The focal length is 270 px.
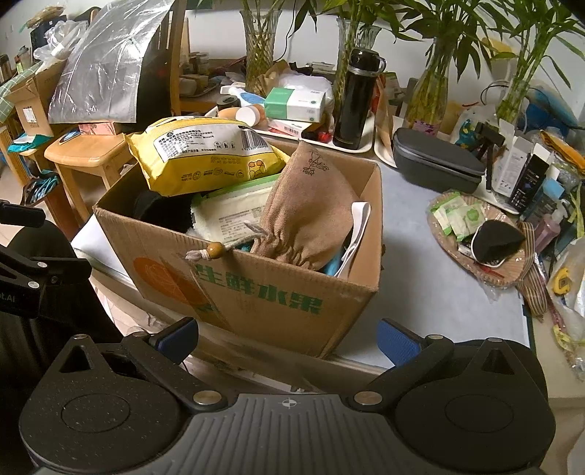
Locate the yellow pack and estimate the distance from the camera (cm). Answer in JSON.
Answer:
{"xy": [205, 158], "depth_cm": 20.5}

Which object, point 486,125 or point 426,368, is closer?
point 426,368

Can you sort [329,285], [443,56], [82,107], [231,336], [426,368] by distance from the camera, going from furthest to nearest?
[82,107] → [443,56] → [231,336] → [329,285] → [426,368]

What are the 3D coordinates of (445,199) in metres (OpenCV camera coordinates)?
(0.310, -0.108, 0.475)

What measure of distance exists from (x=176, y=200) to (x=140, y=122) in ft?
2.079

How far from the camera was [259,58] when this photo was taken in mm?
616

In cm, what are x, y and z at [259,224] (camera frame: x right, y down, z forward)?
(-2.5, -2.5, 22.8)

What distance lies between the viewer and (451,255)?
0.414 metres

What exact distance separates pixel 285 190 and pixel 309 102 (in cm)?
44.0

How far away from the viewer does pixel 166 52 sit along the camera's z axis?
65.2 centimetres

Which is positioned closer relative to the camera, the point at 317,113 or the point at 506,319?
the point at 506,319

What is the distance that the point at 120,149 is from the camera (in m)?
0.633

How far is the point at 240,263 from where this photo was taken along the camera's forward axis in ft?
0.652

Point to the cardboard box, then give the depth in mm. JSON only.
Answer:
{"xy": [255, 292], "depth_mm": 224}

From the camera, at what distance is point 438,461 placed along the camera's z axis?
0.034 metres

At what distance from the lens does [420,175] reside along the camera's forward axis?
505mm

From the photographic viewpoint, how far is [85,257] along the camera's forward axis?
382mm

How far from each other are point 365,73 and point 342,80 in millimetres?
170

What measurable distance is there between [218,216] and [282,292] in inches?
3.44
